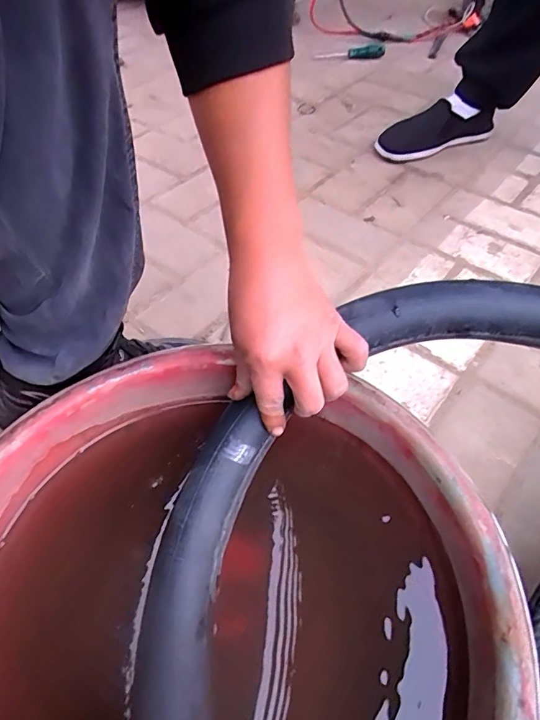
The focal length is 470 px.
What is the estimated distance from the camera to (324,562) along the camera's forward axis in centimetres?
44.0

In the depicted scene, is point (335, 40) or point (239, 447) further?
point (335, 40)

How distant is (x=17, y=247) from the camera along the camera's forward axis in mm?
288

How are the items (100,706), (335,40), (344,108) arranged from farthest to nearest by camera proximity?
(335,40) → (344,108) → (100,706)

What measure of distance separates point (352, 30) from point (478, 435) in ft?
3.337

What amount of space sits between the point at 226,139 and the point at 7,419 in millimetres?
376

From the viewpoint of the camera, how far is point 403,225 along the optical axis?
744mm

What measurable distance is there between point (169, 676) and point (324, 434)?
224 mm

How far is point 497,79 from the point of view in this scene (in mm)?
701

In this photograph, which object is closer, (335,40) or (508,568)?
(508,568)

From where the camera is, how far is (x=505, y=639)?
289mm

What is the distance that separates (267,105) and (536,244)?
1.917 ft

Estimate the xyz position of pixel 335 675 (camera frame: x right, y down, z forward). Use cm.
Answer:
(5.8, 27.7, 40.9)

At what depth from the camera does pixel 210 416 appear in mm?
446

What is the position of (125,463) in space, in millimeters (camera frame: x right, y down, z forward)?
(-135, 97, 436)

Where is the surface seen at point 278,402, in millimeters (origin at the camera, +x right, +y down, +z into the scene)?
(6, 33, 356)

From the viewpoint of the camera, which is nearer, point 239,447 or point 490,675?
point 490,675

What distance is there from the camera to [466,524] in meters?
0.338

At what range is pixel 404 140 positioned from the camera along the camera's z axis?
32.07 inches

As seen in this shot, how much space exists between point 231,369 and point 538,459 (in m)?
0.345

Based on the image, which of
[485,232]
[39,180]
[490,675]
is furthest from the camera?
[485,232]

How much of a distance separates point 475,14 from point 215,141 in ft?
3.233

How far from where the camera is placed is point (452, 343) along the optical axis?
585mm
